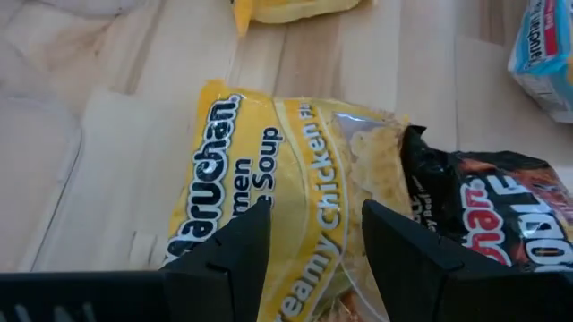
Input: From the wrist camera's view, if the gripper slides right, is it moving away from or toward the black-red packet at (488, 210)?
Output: toward
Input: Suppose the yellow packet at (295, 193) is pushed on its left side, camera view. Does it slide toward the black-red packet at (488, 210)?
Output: yes
